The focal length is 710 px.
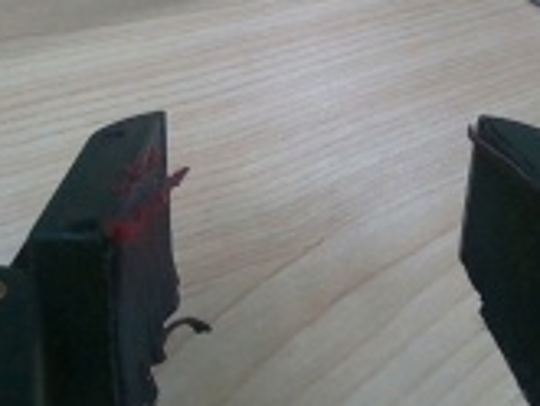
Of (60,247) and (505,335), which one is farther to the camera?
(505,335)

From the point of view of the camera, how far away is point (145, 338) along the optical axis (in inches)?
3.41

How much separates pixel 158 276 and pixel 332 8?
5.69 inches

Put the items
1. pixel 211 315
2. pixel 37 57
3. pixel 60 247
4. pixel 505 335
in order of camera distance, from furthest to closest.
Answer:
pixel 37 57 > pixel 211 315 > pixel 505 335 > pixel 60 247

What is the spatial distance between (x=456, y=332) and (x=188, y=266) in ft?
0.204

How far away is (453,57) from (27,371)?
0.180 m

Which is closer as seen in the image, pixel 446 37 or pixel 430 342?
pixel 430 342

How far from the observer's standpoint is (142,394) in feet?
0.284

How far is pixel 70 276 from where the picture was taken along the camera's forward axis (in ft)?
0.244

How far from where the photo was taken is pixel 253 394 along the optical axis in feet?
0.483

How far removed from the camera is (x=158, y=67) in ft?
0.622

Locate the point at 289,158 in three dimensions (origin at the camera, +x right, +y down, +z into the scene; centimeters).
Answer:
(0.5, -1.1, 18.1)

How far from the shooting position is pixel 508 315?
96 mm

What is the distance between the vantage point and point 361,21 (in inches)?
8.45

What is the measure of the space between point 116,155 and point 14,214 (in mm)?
78

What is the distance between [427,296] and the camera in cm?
16.7

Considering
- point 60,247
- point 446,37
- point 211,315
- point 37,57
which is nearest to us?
point 60,247

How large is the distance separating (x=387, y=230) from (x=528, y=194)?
88 mm

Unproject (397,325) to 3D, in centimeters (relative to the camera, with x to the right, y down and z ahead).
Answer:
(2.8, 2.7, 16.2)

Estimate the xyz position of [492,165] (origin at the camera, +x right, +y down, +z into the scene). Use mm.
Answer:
(30, -5, 97)

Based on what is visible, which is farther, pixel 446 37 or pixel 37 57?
pixel 446 37

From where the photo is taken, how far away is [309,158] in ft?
0.599

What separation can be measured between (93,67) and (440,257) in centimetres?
10.1
